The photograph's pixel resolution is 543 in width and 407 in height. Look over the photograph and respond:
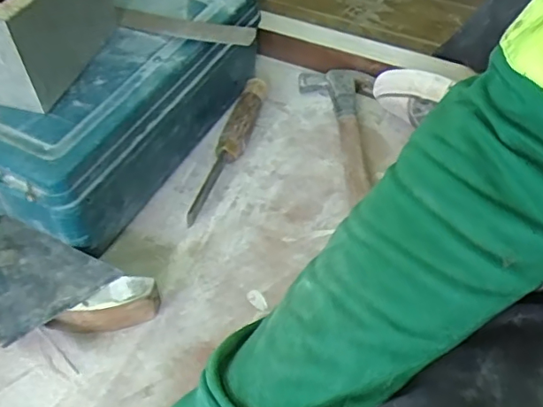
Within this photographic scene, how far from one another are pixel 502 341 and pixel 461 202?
0.452 feet

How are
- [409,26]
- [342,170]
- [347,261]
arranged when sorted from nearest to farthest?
[347,261] < [342,170] < [409,26]

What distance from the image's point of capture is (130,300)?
440 mm

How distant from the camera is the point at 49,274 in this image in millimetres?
456

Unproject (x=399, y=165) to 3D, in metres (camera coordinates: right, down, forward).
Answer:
(0.071, -0.021, 0.300)

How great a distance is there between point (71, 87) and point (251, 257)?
0.23 metres

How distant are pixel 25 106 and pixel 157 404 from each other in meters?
0.28

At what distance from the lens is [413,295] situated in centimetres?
27.5

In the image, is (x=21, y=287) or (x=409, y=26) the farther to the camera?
(x=409, y=26)

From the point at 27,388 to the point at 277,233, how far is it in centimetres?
25.4

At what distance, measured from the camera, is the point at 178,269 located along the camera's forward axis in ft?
1.66

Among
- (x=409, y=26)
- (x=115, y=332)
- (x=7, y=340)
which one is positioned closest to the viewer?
(x=7, y=340)

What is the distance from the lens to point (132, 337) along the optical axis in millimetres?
457

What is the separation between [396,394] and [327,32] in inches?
18.40

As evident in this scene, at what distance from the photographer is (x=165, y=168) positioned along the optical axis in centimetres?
55.5

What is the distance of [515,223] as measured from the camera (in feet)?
0.89

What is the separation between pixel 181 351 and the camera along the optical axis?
0.45 meters

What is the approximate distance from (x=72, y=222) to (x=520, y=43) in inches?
13.93

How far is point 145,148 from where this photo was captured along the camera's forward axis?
1.622 ft

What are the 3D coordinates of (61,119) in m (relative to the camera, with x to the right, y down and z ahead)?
(-0.178, -0.071, 0.456)

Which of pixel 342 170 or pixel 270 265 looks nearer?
pixel 270 265

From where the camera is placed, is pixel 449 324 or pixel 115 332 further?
pixel 115 332

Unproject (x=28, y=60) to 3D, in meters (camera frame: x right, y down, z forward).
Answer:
(-0.193, -0.113, 0.427)
